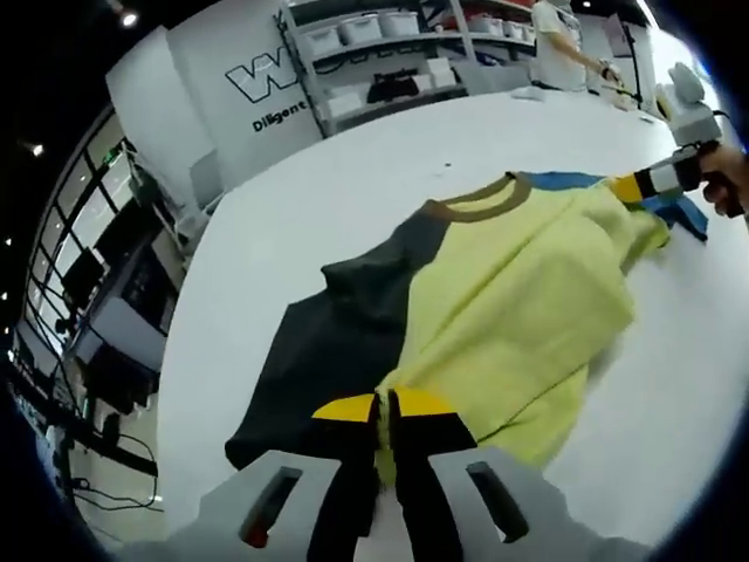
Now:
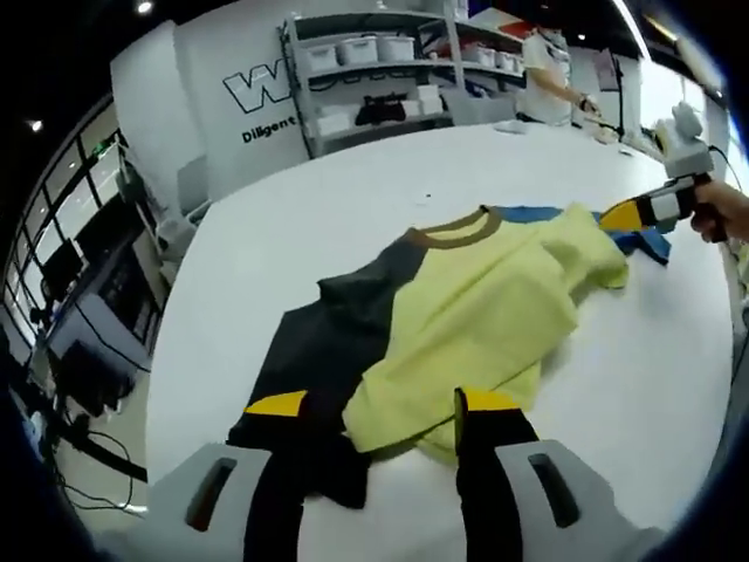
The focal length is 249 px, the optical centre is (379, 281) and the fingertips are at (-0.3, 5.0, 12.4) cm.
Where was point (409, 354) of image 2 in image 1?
[430, 357]
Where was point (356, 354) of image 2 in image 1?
[366, 351]
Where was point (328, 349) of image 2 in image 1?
[333, 350]
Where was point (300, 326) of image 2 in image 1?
[305, 321]
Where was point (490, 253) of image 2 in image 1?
[523, 226]
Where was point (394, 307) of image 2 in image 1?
[411, 296]
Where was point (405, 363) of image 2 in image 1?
[425, 369]
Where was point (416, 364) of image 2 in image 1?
[440, 369]
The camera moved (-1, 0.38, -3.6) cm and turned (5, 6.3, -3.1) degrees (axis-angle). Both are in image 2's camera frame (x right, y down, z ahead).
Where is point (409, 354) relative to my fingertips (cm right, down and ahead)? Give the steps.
Match in image 1: (430, 357)
Lens distortion: small
Corrected for the turn = (430, 357) rotated by (-5, -6.3, 3.1) degrees = (398, 382)
Parallax in y = 382 − 354 = 28 px
Pixels from centre = 382 − 281 = 101 px
Depth = (focal length × move down − pixels from centre × move ahead) / parallax = (249 × 0.38 − 101 × (-3.6)) / 28 = (94.62 − (-363.6)) / 28 = 458.22 / 28 = 16.4 cm
Right of the camera ≈ 2.0 cm
Down from the camera ≈ 5.0 cm
Offset = (right, down, depth) − fingertips = (2.0, 5.0, 16.4) − (-0.3, 5.0, 12.4) = (2.3, 0.0, 4.0) cm
Would closing now pinch that exact spot? no
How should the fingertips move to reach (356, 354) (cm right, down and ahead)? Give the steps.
Match in image 1: (366, 351)
Lens distortion: small
Corrected for the turn = (366, 351) rotated by (-5, -6.3, 3.1) degrees = (333, 375)
Parallax in x = 333 − 356 = -23 px
Pixels from centre = 333 − 379 = -46 px
Depth = (focal length × move right − pixels from centre × move ahead) / parallax = (249 × (-1) − (-46) × (-3.6)) / (-23) = (-249 − 165.6) / (-23) = -414.6 / (-23) = 18.0 cm
Right of the camera ≈ -1.8 cm
Down from the camera ≈ 5.5 cm
Offset = (right, down, depth) − fingertips = (-1.8, 5.5, 18.0) − (-0.3, 5.0, 12.4) = (-1.5, 0.5, 5.6) cm
Would closing now pinch that exact spot? no
